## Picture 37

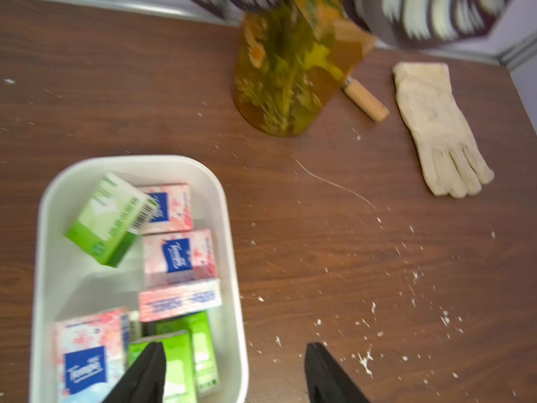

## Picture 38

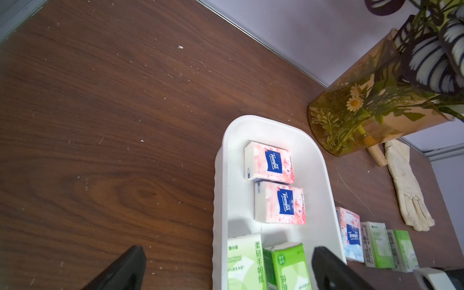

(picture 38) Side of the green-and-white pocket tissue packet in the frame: right.
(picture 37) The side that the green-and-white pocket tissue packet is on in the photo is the left.
